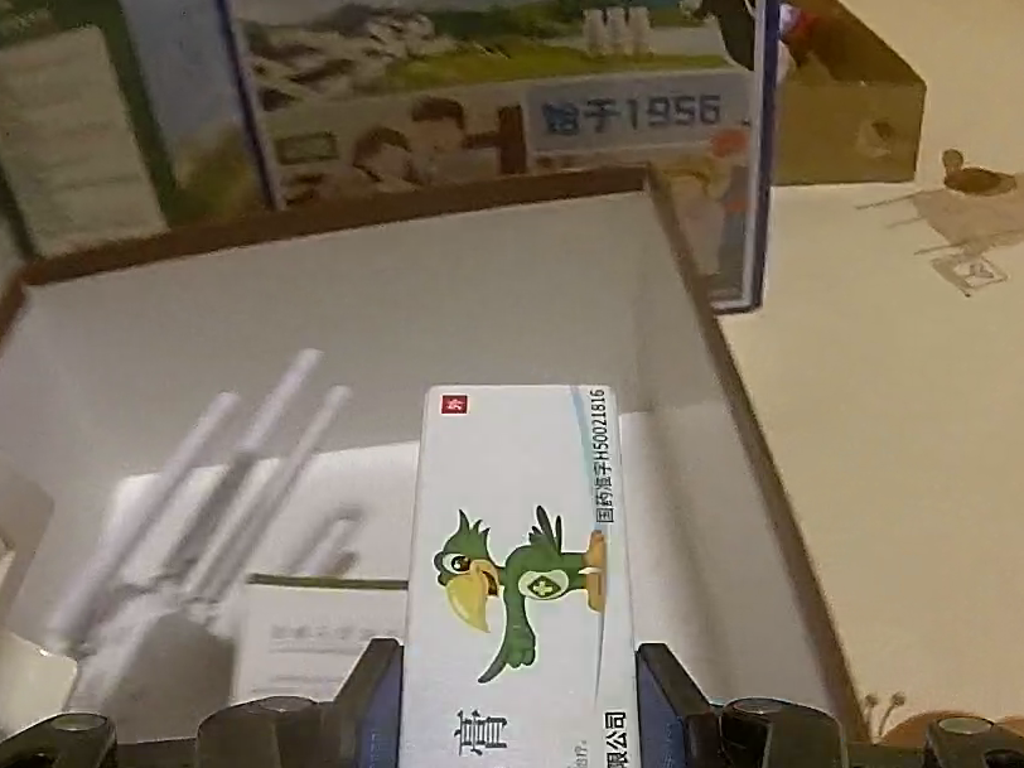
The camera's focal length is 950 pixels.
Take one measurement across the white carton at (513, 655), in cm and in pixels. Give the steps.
True span: about 3.3 cm
Edge pixels: (405, 655), (632, 655)
Span in the image = 632 - 405 = 227 px
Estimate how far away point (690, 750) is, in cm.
9.9
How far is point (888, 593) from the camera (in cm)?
32.1
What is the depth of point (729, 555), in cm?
26.5
